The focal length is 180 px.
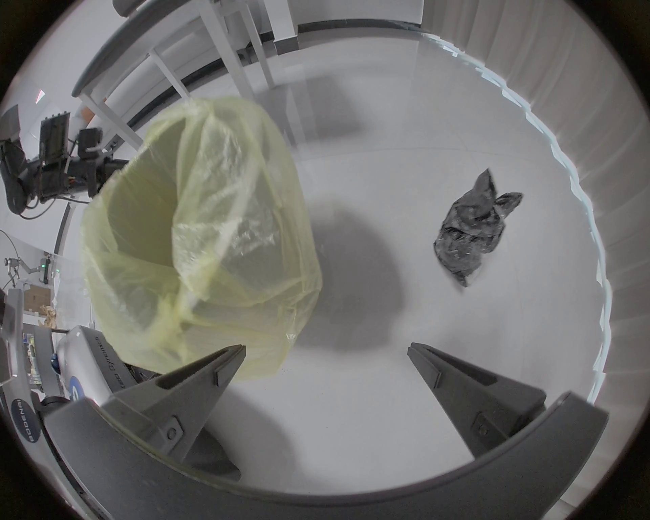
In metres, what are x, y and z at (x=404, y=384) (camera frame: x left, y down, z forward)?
(-0.138, 0.215, 0.249)

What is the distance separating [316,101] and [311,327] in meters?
0.632

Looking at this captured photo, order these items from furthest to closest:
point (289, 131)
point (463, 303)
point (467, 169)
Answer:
point (289, 131)
point (467, 169)
point (463, 303)

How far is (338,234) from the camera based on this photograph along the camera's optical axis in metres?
0.322

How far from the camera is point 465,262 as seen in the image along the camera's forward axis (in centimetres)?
19.4

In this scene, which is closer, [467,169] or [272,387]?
[272,387]

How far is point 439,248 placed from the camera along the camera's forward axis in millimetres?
231

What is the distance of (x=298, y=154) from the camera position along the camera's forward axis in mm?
381

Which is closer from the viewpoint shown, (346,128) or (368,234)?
(368,234)

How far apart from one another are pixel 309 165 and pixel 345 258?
229mm

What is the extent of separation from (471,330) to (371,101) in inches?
25.27

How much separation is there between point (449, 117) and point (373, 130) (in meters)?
0.276

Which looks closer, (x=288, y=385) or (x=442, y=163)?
(x=288, y=385)

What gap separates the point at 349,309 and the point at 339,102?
57.4 cm

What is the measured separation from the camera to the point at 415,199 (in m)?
0.318

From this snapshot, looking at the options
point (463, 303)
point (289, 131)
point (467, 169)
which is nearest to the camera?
point (463, 303)

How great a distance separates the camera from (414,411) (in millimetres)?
233

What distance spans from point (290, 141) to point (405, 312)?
471 mm

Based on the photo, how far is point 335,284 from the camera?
0.992ft

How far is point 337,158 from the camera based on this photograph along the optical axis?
0.363 meters

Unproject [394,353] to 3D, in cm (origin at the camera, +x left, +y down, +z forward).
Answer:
(-11.9, 15.7, 26.4)

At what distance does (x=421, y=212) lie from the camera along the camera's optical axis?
310mm

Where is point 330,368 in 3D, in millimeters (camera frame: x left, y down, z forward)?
(-11, 184, 271)
